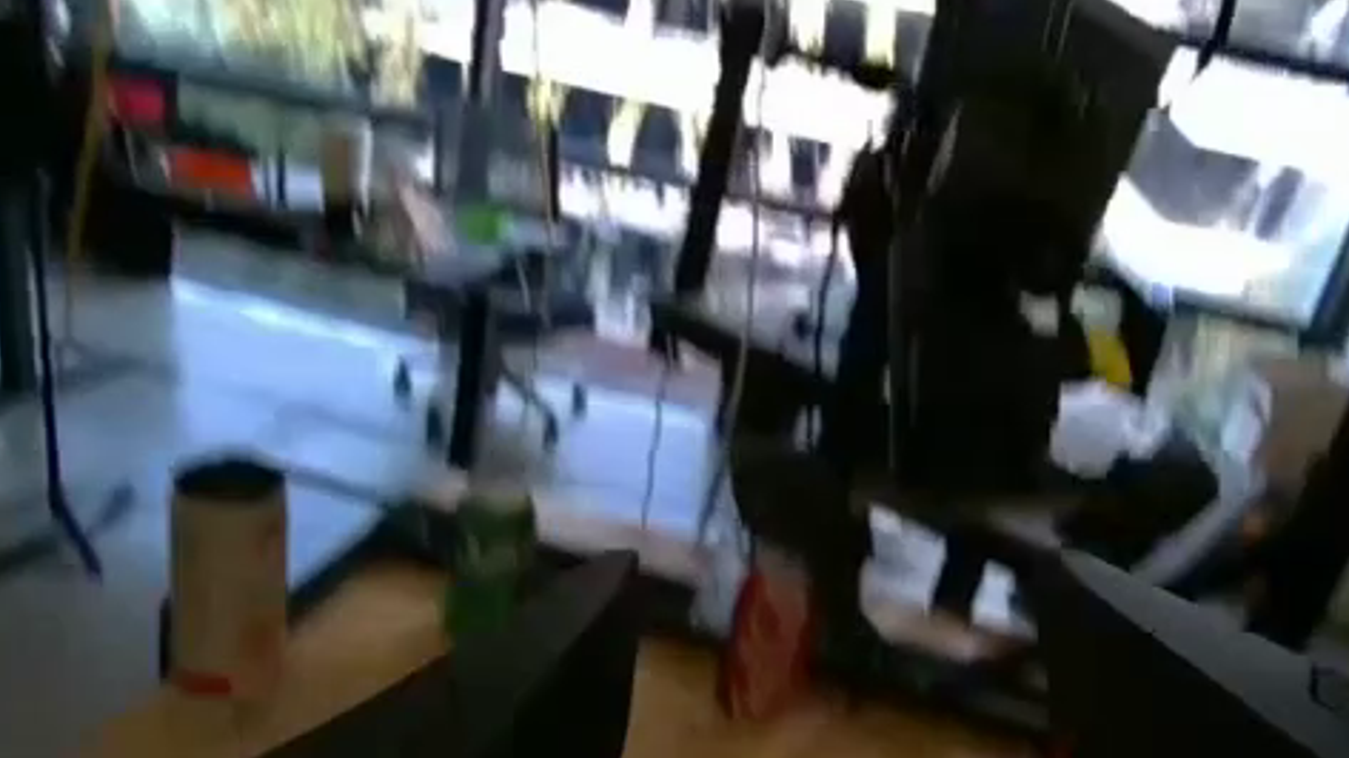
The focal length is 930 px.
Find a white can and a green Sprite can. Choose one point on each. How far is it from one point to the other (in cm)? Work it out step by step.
White can: pixel (223, 488), depth ≈ 51.1 cm
Green Sprite can: pixel (497, 520), depth ≈ 69.9 cm
Gap across the image ≈ 10.8 cm
Depth gap = 69.9 - 51.1 = 18.8 cm
Straight-line distance = √(gap across the image² + depth gap²) = √(10.8² + 18.8²) = 21.7 cm
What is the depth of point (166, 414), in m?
2.85
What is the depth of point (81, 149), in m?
2.21
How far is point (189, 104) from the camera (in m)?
3.05
